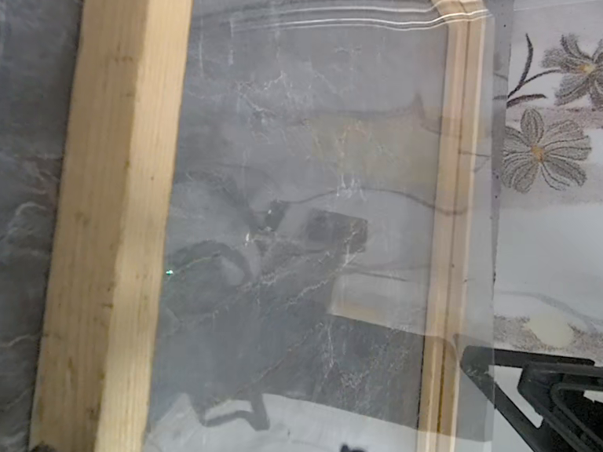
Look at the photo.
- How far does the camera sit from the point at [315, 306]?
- I'd estimate 22.9 centimeters.
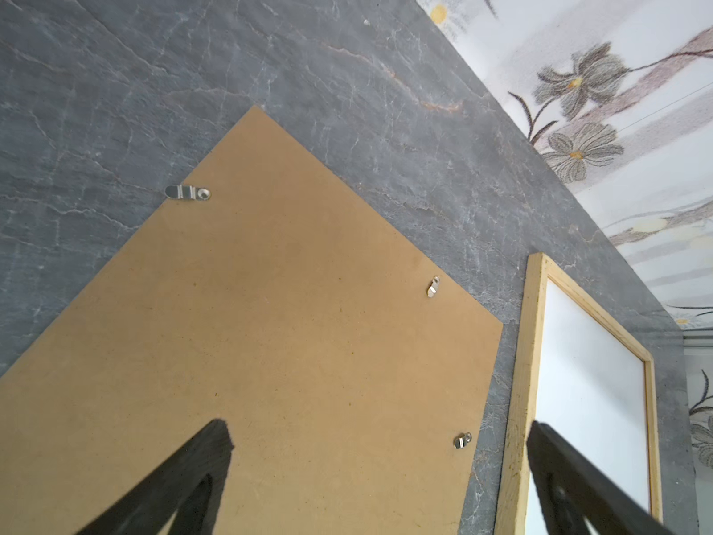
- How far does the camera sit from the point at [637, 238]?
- I'd estimate 51.7 centimeters.
